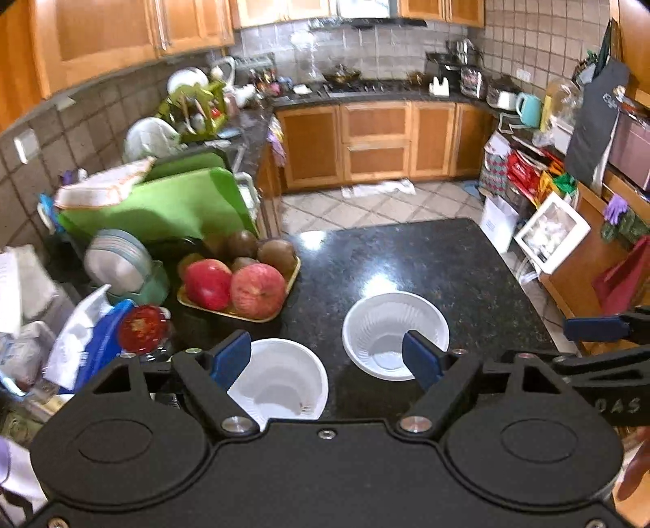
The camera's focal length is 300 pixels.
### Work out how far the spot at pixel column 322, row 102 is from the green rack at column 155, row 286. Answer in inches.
82.2 in

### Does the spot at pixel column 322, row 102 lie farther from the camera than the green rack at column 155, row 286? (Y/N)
Y

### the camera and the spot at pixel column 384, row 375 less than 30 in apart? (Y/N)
Y

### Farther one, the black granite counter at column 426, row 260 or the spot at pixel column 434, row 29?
the spot at pixel column 434, row 29

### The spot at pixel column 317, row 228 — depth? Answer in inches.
89.8 in

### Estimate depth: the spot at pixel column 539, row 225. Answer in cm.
128.8 cm

